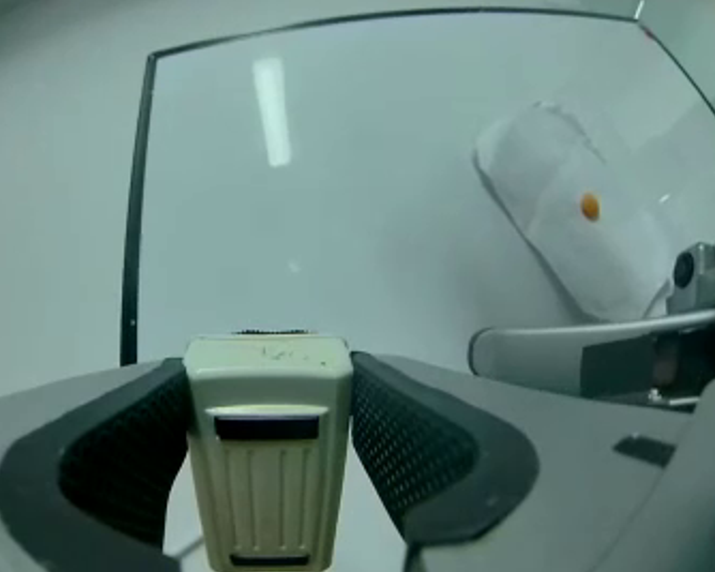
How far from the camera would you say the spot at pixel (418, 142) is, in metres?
0.379 m
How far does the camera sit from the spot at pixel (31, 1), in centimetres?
78.3 cm
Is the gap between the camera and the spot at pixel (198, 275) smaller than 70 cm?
Yes
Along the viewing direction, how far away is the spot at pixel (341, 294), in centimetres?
32.5 cm
